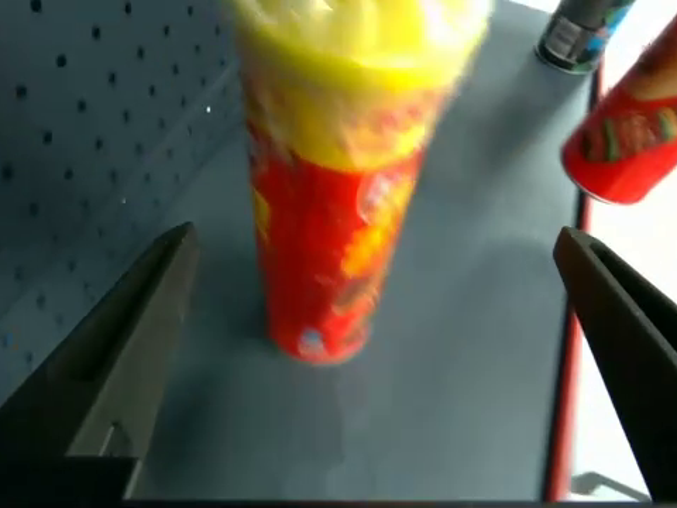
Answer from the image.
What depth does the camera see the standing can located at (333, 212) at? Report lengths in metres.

0.158 m

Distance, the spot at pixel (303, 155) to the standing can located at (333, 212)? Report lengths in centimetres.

2.6 cm

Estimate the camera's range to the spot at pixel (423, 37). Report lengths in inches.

4.3 in

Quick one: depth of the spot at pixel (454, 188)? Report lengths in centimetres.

36.5 cm

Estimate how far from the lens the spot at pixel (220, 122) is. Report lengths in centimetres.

37.5 cm

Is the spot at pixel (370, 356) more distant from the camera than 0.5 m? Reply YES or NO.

NO

